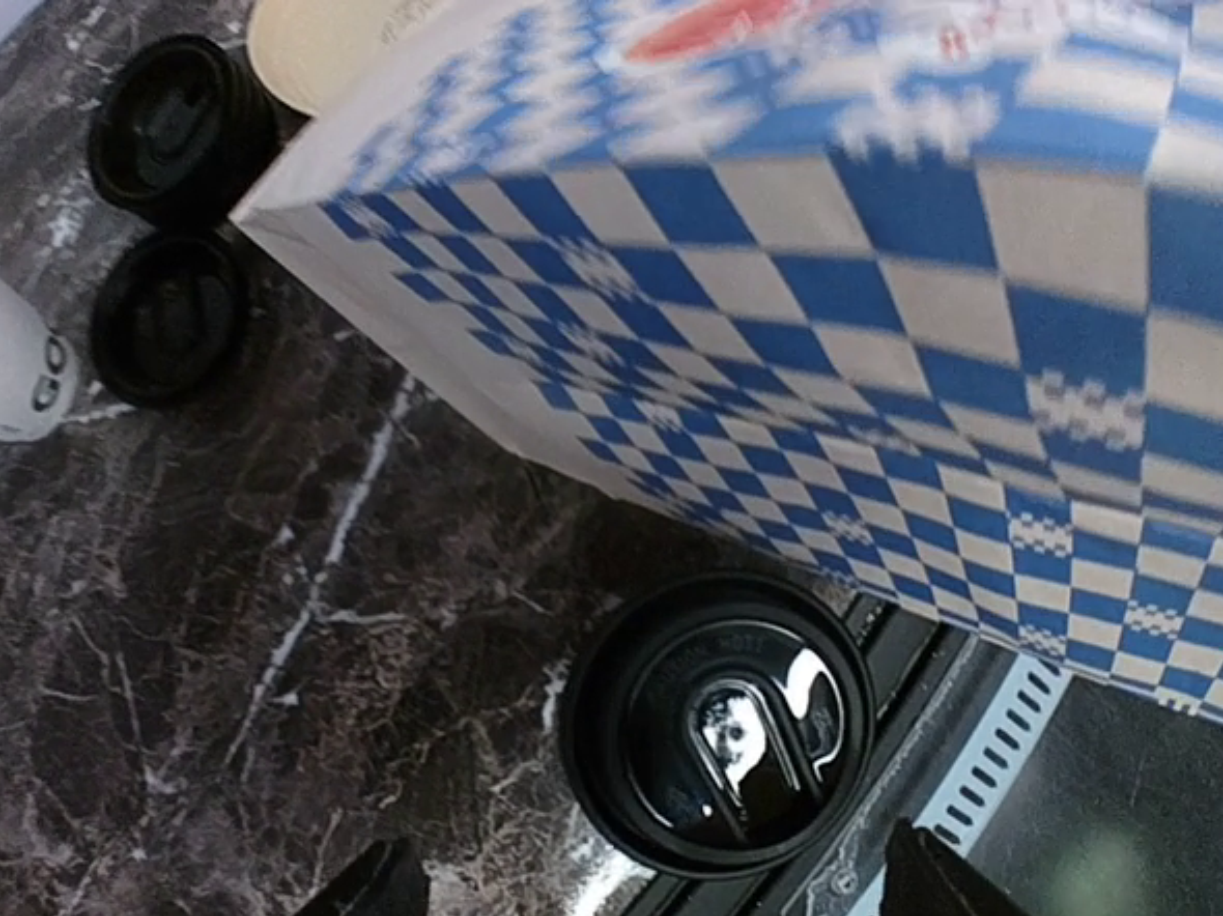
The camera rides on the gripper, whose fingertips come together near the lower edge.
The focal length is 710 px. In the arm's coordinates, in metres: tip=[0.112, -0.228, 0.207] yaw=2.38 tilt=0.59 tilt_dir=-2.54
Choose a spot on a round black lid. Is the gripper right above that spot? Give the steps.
Round black lid: pixel (716, 726)
Going straight down, the gripper lands at: (611, 765)
Gap right in the picture ≈ 0.026 m
Gap up in the picture ≈ 0.009 m
Picture right, in the arm's axes = (cos(yaw), sin(yaw)) = (cos(2.38), sin(2.38)) = (-0.724, 0.690)
Picture up, in the arm's axes = (-sin(yaw), cos(yaw)) = (-0.690, -0.724)
Move = gap right · picture right + gap up · picture up = 0.026 · (-0.724, 0.690) + 0.009 · (-0.690, -0.724) = (-0.025, 0.011) m
Goal = tip + move = (0.112, -0.228) + (-0.025, 0.011) = (0.087, -0.217) m
Length of the move = √((-0.025)² + 0.011²) = 0.027 m
Lined up (within 0.02 m)? 0.027 ≥ 0.02, so no
